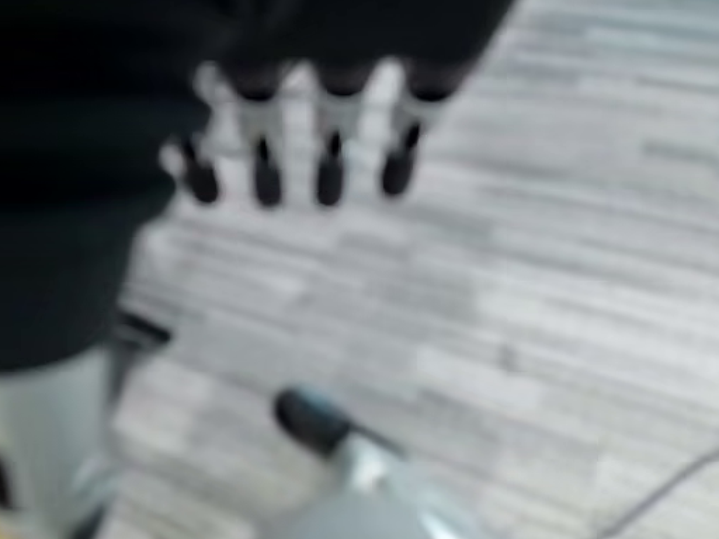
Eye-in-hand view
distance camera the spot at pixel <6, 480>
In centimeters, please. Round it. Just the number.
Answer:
11
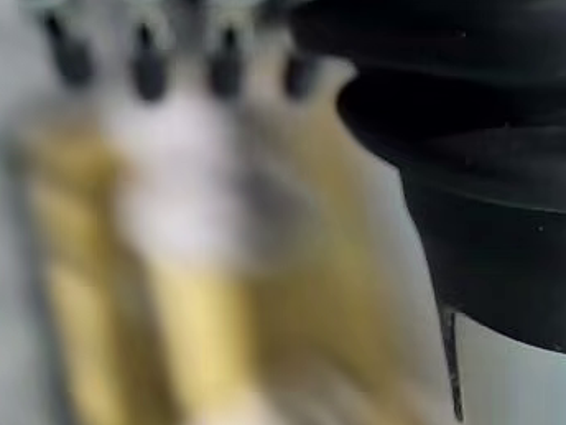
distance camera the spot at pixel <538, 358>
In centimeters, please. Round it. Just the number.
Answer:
9
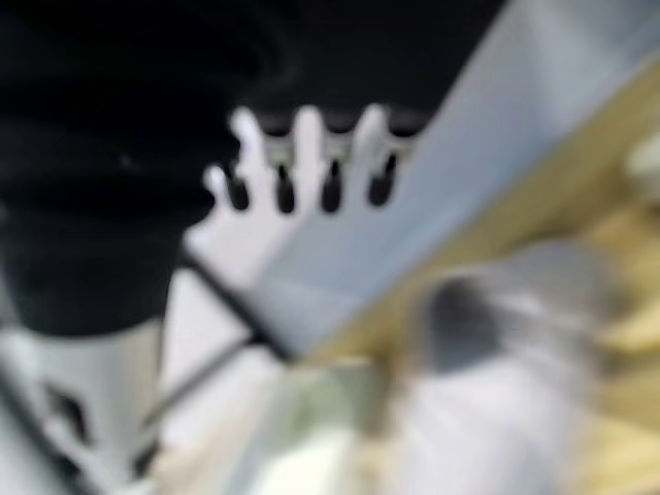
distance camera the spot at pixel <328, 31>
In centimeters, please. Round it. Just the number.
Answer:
6
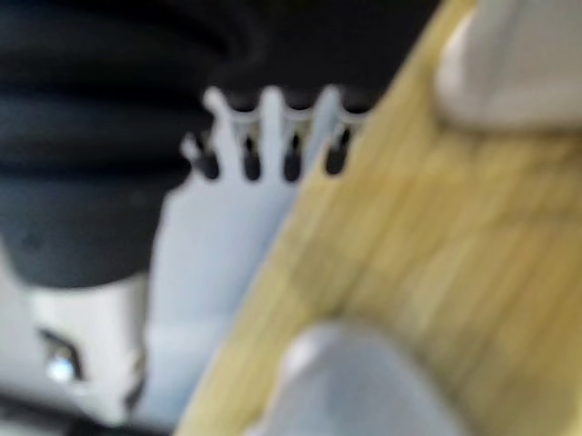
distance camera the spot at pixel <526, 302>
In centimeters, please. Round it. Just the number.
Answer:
15
